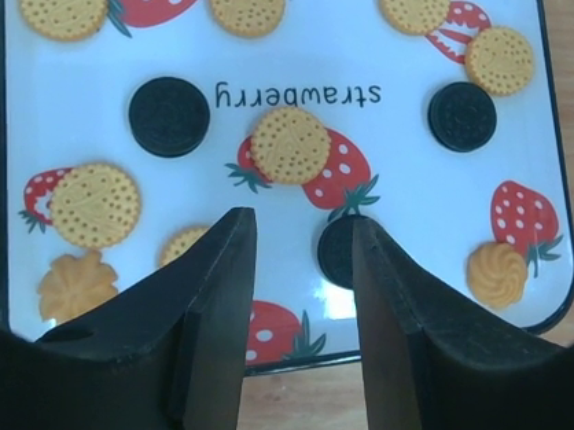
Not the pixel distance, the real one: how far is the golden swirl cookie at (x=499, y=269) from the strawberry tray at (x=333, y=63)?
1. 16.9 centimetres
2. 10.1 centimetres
1
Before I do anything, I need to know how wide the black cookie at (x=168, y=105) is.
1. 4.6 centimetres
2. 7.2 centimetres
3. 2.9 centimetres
1
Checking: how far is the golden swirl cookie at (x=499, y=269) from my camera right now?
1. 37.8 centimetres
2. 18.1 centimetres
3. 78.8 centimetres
1
